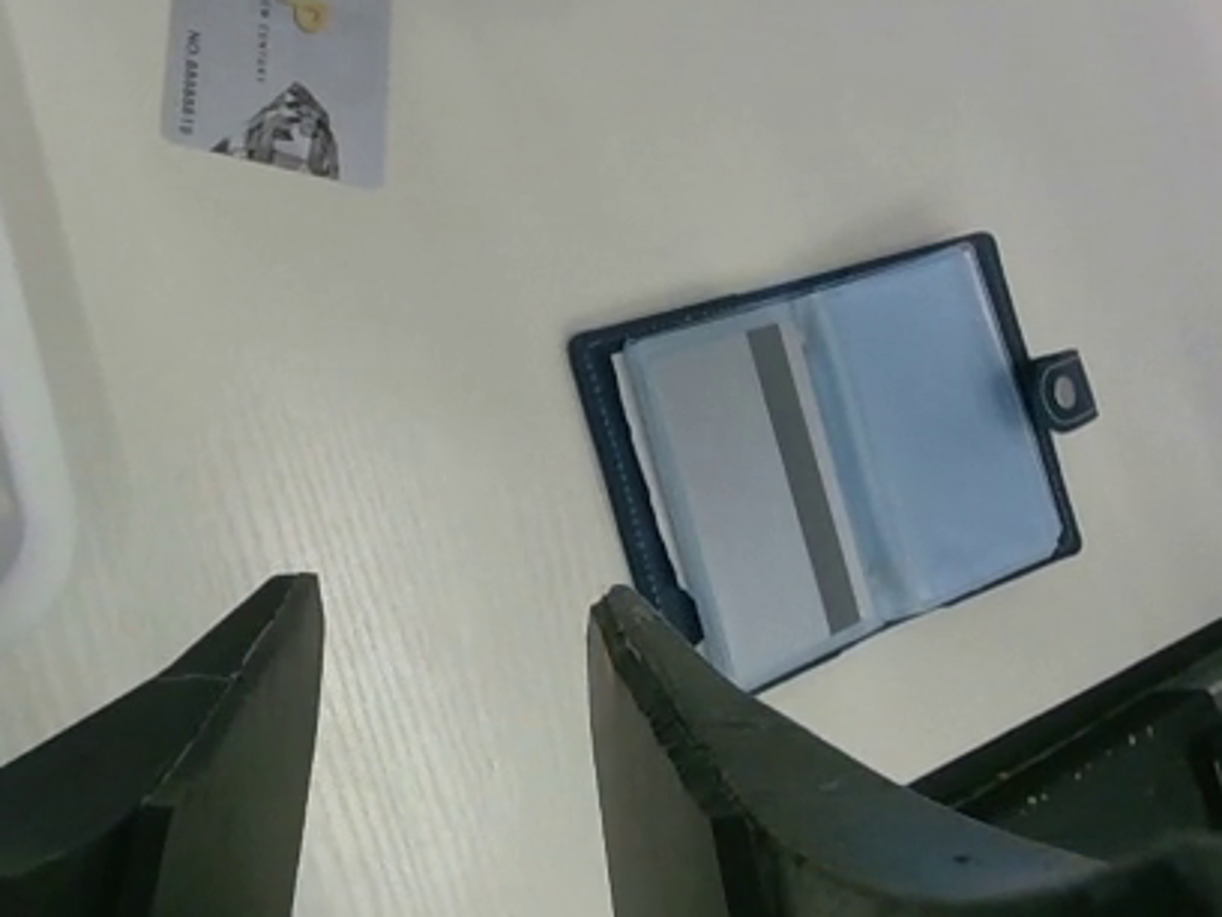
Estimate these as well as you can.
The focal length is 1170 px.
Q: How wide does the card holder measure (mm)?
A: about 99 mm
